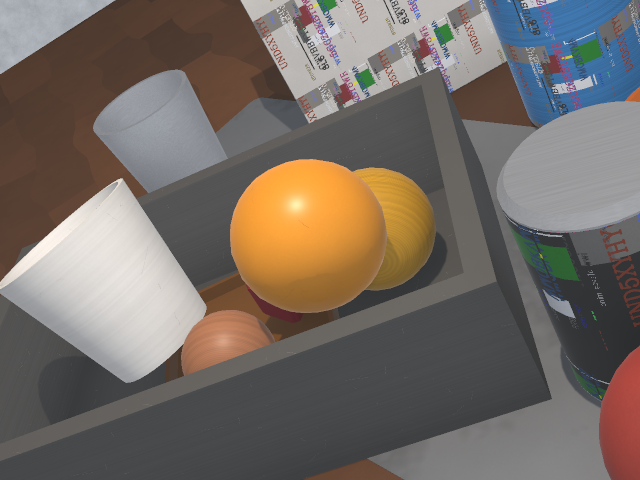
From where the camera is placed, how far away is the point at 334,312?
0.49m

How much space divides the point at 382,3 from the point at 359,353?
0.30 meters

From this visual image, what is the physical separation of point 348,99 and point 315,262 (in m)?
0.26

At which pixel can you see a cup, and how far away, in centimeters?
(109,286), 43.1 centimeters

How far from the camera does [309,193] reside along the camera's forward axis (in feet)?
1.28

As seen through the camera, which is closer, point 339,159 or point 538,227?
point 538,227

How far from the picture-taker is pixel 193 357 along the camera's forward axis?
1.416 feet

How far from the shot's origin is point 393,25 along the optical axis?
601 mm

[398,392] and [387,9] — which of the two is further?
[387,9]

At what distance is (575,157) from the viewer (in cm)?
32.6

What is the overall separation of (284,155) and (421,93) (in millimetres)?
91

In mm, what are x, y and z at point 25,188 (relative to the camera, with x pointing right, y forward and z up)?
(-301, 889, 53)

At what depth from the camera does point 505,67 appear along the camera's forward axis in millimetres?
630

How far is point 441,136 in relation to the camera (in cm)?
45.0

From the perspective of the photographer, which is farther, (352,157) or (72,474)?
(352,157)

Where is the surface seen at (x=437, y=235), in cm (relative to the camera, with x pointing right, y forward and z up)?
(6.9, 51.1, 0.3)

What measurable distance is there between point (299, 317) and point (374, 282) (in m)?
0.05

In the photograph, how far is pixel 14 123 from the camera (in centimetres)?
107.8
